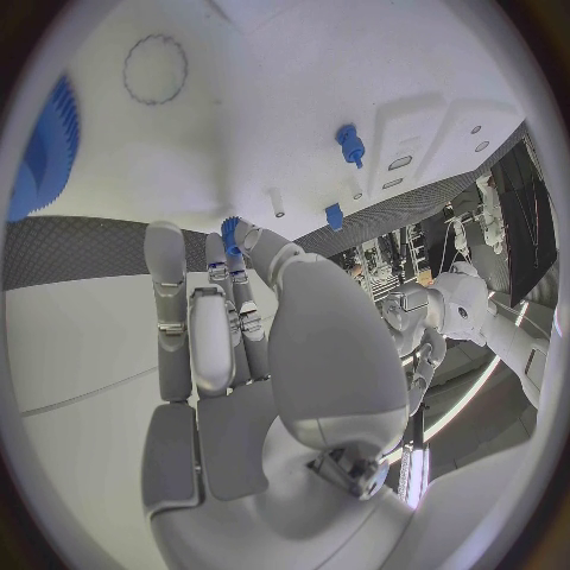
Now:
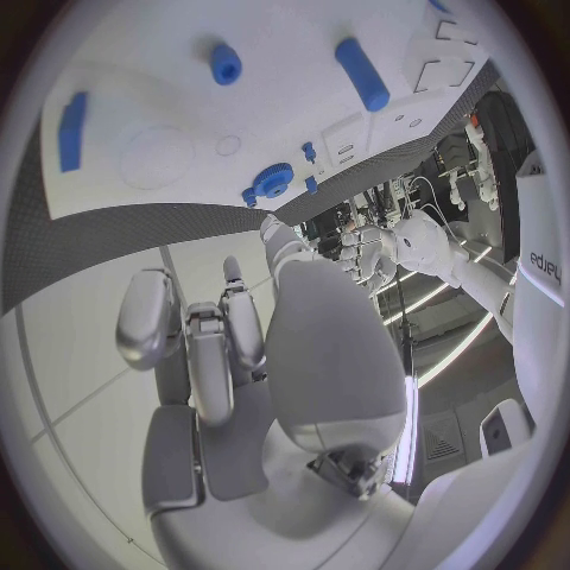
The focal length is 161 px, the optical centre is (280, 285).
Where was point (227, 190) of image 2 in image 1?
[193, 204]
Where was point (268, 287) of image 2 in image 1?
[266, 329]
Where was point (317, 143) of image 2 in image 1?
[365, 134]
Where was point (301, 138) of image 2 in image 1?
[341, 106]
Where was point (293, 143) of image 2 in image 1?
[326, 114]
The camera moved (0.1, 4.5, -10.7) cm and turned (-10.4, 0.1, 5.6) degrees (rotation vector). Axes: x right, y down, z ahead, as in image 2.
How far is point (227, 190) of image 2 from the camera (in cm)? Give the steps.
Same point in image 1: (193, 204)
Lens distortion: too large to triangulate
Estimated depth ≈ 20.7 cm
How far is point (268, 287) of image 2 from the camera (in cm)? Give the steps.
Same point in image 1: (266, 329)
Lens distortion: too large to triangulate
Estimated depth ≈ 153.9 cm
